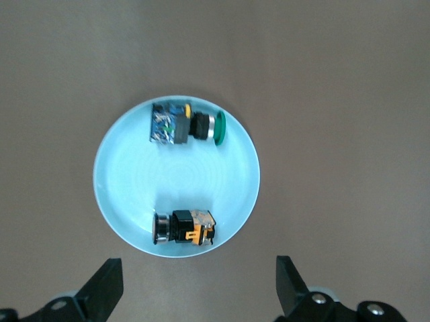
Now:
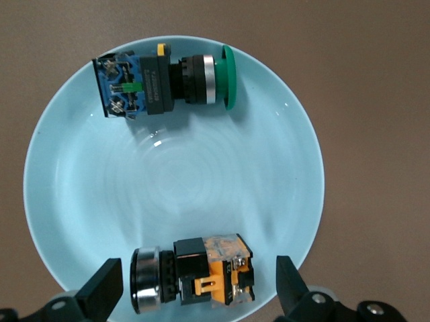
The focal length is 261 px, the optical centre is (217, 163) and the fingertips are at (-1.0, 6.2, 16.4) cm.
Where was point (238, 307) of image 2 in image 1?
[204, 247]
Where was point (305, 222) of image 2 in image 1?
[245, 208]
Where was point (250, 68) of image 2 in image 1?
[232, 123]
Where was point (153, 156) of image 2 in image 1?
[168, 162]
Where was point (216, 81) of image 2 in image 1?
[214, 130]
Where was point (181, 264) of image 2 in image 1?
[180, 224]
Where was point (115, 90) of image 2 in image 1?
[158, 129]
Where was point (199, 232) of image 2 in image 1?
[186, 206]
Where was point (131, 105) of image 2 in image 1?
[164, 137]
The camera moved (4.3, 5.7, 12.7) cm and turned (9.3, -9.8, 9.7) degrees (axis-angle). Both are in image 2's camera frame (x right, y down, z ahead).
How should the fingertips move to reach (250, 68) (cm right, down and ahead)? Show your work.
Same point in image 1: (232, 123)
Lens distortion: small
Corrected for the turn = (232, 123) rotated by (-9.3, 9.8, -9.7) degrees = (274, 159)
Shift in y = 159 - 68 = 91 px
Pixels from centre = 159 - 163 = -4 px
Depth = (focal length · move down - pixels from centre · move ahead) / shift = (261 · 5.7 - (-4) · 12.7) / 91 = (1487.7 - (-50.8)) / 91 = 1538.5 / 91 = 16.9 cm
Right of the camera = (x - centre x) · depth / focal length = (250 - 217) · 16.9 / 261 = 2.1 cm
Down from the camera = (y - centre y) · depth / focal length = (68 - 163) · 16.9 / 261 = -6.2 cm
Offset = (right, down, depth) - fingertips = (2.1, -6.2, 16.9) - (-1.0, 6.2, 16.4) = (3.1, -12.4, 0.5) cm
Would the fingertips close on that exact spot? no
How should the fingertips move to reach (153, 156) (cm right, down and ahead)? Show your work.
Same point in image 1: (168, 162)
Lens distortion: small
Corrected for the turn = (168, 162) rotated by (-9.3, 9.8, -9.7) degrees = (217, 209)
Shift in x = 217 - 153 = 64 px
Pixels from centre = 217 - 217 = 0 px
Depth = (focal length · move right - pixels from centre · move ahead) / shift = (261 · 4.3 - 0 · 12.7) / 64 = (1122.3 - 0) / 64 = 1122.3 / 64 = 17.5 cm
Right of the camera = (x - centre x) · depth / focal length = (153 - 217) · 17.5 / 261 = -4.3 cm
Down from the camera = (y - centre y) · depth / focal length = (156 - 163) · 17.5 / 261 = -0.5 cm
Offset = (right, down, depth) - fingertips = (-4.3, -0.5, 17.5) - (-1.0, 6.2, 16.4) = (-3.3, -6.7, 1.1) cm
Would the fingertips close on that exact spot? no
